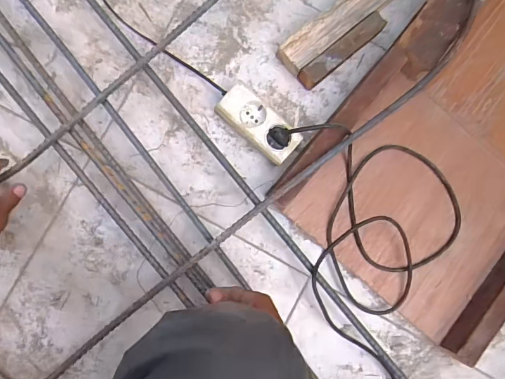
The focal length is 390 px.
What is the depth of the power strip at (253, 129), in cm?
61.4
